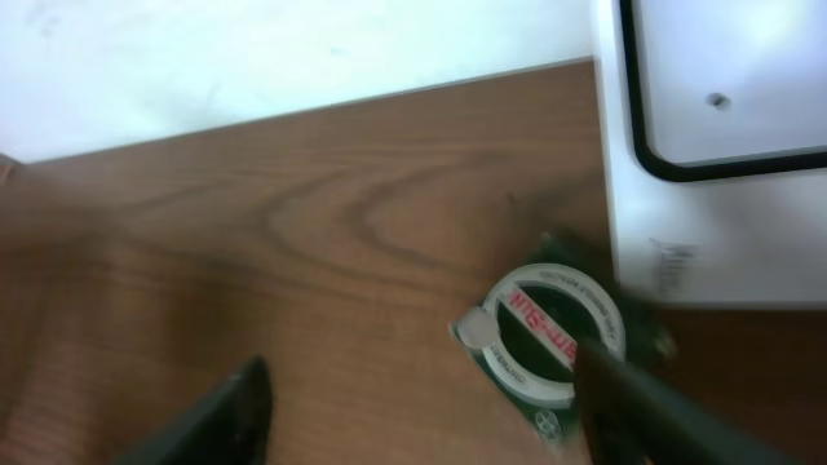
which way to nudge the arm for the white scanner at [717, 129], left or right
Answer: I'd say right.
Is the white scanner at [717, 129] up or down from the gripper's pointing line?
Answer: It's up in the gripper's frame.
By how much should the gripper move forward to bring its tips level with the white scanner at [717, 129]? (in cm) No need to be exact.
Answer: 6 centimetres along the approach axis.
